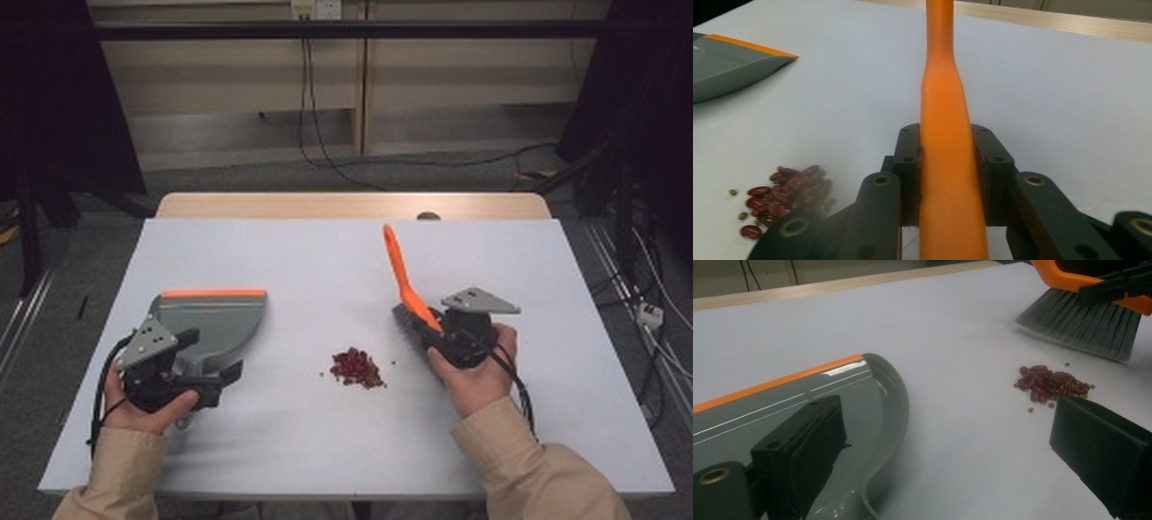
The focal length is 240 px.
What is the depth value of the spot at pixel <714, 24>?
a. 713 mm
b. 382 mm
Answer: b
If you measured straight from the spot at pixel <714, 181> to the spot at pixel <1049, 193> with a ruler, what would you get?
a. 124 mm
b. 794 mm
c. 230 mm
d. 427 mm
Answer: c
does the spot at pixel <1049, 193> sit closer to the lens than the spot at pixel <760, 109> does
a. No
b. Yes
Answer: b
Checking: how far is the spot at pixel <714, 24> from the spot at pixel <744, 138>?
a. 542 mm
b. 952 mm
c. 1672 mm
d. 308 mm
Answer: d
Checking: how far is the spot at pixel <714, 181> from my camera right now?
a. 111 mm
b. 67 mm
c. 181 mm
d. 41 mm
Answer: c
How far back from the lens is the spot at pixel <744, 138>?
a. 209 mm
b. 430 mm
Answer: a
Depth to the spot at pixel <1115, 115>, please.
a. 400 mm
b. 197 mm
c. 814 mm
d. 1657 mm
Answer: b
